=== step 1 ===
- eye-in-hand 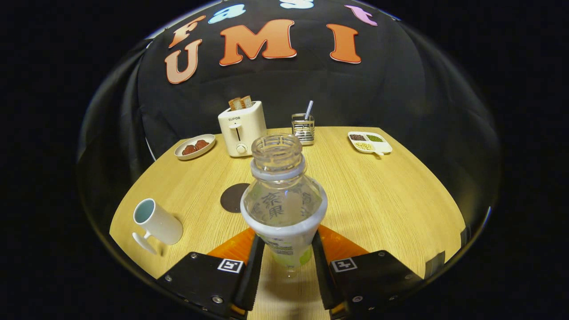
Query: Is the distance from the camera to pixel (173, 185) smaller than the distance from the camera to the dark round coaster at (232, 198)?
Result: no
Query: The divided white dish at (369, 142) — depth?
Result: 45 centimeters or so.
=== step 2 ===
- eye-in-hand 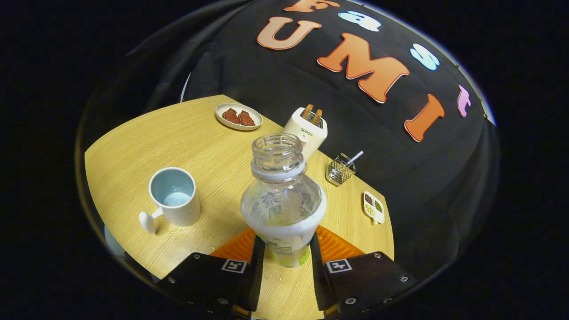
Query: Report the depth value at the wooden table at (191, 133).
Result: Depth: 37 centimeters.
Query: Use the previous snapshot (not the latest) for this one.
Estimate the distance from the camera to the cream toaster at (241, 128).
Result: Depth: 38 centimeters.
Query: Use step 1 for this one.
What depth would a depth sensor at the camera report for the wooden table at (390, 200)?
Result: The camera is 26 centimeters from the wooden table at (390, 200).
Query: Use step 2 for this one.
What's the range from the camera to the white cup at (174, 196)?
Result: It's 22 centimeters away.
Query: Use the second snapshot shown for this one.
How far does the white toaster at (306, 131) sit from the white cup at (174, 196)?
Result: About 36 centimeters apart.
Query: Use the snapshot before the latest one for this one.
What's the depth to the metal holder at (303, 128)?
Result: The metal holder at (303, 128) sits about 48 centimeters away.
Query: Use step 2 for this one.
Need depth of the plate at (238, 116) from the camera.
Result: I'd say 54 centimeters.
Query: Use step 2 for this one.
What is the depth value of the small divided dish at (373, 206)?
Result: 52 centimeters or so.
